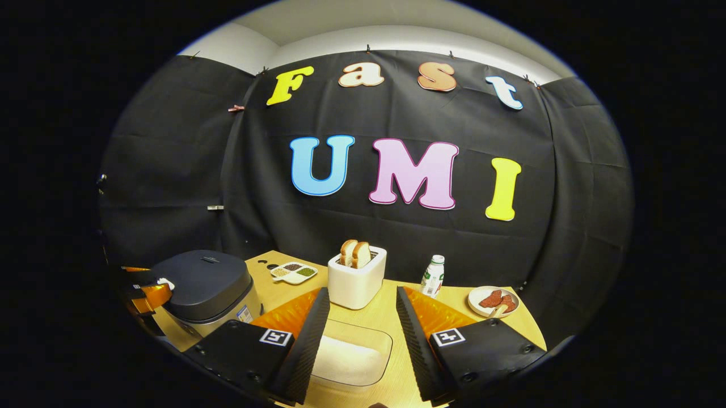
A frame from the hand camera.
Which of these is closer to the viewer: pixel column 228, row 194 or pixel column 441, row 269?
Pixel column 441, row 269
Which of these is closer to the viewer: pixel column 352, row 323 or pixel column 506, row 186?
Pixel column 352, row 323
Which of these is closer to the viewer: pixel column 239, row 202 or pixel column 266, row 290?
Pixel column 266, row 290
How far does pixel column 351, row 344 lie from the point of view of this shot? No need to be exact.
0.31 m
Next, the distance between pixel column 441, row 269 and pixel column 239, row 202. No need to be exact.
1.00 m
